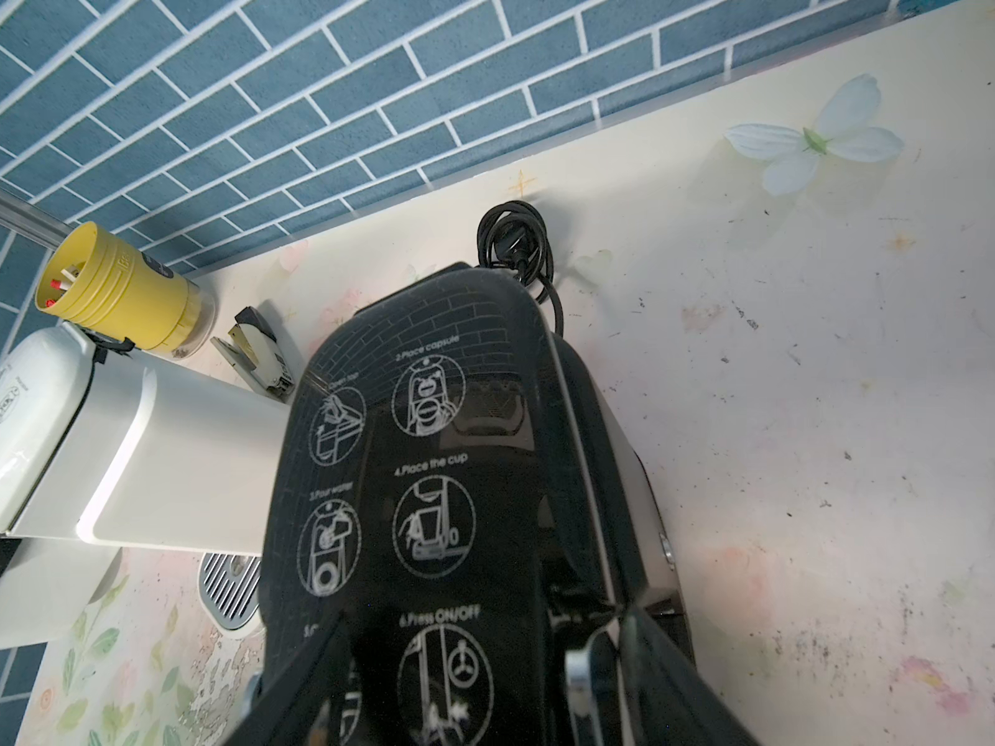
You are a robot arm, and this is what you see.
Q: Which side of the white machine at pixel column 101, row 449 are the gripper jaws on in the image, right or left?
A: Right
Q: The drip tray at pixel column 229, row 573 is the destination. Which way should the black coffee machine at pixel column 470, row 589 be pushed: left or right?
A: Left
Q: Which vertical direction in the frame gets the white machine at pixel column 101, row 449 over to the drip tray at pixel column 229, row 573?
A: Down
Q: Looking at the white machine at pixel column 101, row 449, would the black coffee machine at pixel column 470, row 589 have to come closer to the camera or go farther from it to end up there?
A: Farther
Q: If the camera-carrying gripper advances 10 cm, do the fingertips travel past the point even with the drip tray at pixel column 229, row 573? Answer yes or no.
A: No
